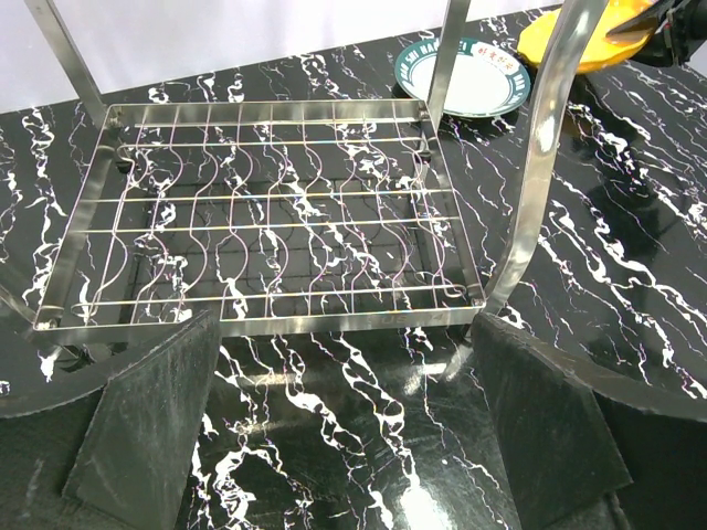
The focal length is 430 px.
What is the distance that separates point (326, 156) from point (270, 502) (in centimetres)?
40.1

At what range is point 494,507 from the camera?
0.34 m

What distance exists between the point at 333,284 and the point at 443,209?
0.553ft

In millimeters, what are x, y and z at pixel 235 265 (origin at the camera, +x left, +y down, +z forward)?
(127, -4, 460)

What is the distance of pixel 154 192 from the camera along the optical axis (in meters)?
0.51

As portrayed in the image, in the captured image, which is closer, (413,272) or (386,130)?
(413,272)

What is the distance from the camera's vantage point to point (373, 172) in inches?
21.53

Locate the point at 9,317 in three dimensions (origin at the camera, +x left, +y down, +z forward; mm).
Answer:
(259, 36, 319)

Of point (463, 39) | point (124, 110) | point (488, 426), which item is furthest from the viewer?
point (463, 39)

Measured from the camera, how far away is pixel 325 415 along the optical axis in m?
0.38

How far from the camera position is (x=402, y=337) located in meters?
0.42

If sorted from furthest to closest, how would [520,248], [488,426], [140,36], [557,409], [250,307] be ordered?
[140,36] → [250,307] → [488,426] → [520,248] → [557,409]

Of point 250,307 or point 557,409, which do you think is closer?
point 557,409

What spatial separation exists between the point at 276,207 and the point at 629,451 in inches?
18.60

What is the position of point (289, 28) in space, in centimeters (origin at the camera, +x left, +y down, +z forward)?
(10.0, -36.8, 65.2)

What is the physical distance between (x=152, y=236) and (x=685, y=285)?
0.59 metres

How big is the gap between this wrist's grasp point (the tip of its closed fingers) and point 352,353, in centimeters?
26.8

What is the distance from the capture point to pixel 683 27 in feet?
1.84

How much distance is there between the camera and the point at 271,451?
1.180ft

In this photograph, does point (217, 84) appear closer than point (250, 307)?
No

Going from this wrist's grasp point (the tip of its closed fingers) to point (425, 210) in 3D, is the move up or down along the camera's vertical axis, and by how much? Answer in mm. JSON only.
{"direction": "up", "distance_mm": 89}

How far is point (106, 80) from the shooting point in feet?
1.98

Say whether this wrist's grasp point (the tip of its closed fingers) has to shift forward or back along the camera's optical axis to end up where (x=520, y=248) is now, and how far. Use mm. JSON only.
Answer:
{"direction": "forward", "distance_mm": 163}

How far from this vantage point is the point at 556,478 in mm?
91

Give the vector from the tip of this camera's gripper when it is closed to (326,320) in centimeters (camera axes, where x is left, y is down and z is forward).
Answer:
(2.2, 2.3, 20.3)

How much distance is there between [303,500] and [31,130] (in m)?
0.58

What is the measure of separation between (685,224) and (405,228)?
0.34 meters
